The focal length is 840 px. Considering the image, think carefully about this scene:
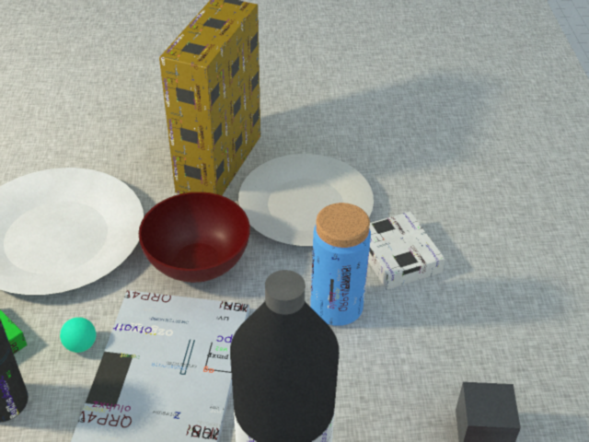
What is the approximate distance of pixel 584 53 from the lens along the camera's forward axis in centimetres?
275.1

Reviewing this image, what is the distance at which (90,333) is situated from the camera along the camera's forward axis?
935mm

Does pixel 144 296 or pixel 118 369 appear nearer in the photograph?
pixel 118 369

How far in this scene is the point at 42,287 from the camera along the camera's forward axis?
3.277ft

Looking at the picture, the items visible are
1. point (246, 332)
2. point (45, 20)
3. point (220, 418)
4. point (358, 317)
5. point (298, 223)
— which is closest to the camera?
point (246, 332)

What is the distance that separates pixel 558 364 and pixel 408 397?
7.12 inches

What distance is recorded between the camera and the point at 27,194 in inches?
44.18

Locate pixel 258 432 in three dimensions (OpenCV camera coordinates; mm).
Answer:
(-30, 174, 688)

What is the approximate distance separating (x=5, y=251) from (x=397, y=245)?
494 millimetres

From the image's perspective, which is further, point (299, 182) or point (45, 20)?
point (45, 20)

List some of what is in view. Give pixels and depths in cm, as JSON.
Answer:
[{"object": "plate", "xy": [299, 194], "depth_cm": 114.0}, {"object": "block", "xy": [487, 412], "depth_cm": 84.1}]

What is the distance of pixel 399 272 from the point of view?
101.1cm

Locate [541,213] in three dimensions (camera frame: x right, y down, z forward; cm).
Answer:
(33.3, -1.1, 112.6)

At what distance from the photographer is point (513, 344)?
968mm

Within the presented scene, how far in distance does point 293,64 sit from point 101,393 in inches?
26.59

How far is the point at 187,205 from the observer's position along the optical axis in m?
1.072

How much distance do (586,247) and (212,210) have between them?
1.595ft

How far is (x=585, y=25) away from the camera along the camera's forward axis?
287.8 cm
